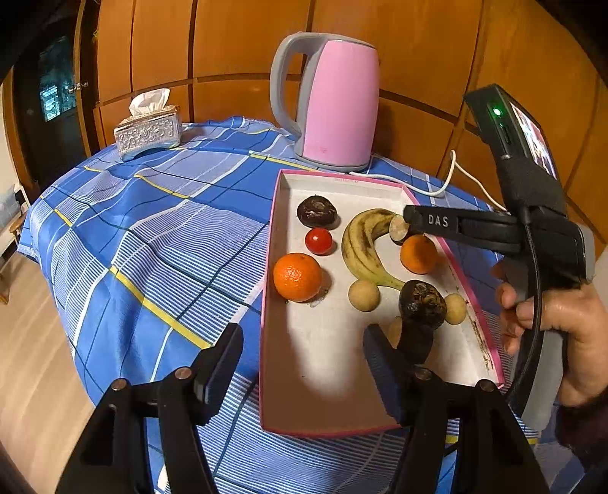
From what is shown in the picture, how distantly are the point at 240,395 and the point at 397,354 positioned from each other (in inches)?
4.18

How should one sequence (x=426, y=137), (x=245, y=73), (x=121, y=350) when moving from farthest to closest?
(x=245, y=73)
(x=426, y=137)
(x=121, y=350)

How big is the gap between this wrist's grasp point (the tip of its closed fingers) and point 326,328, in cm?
5.1

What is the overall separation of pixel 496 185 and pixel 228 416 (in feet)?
2.218

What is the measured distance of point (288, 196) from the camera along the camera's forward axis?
0.303m

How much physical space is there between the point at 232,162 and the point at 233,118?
1.038 ft

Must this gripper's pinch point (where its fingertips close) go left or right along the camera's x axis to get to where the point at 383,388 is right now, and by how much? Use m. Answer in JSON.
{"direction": "right", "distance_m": 0.033}

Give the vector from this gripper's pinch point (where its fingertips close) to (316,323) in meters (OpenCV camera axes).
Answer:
(0.011, 0.011, 0.046)

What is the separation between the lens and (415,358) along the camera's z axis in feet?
0.435

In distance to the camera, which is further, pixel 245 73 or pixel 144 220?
pixel 245 73

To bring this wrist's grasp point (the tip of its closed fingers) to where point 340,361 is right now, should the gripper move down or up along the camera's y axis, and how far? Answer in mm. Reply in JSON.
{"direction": "down", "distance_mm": 35}

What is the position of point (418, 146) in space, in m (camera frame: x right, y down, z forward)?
(0.275, -0.277, 0.449)

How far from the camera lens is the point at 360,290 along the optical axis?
0.583 feet

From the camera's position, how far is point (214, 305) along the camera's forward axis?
179mm

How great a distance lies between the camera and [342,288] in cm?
20.4

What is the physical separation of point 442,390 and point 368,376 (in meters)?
0.096

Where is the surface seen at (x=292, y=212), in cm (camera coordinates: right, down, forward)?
(-1.1, -6.3, 27.8)

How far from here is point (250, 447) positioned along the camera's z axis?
0.372ft

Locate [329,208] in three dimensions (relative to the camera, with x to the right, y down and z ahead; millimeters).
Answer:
(30, -61, 249)

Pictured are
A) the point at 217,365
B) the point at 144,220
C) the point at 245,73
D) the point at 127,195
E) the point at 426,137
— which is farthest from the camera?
the point at 245,73

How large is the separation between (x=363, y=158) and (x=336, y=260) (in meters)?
0.243

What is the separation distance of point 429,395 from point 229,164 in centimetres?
41.6

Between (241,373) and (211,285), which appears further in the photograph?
(211,285)

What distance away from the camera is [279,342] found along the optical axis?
0.163 meters

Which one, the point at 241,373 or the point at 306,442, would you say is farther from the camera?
the point at 241,373

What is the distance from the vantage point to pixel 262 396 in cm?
11.2

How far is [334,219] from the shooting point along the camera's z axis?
0.251 m
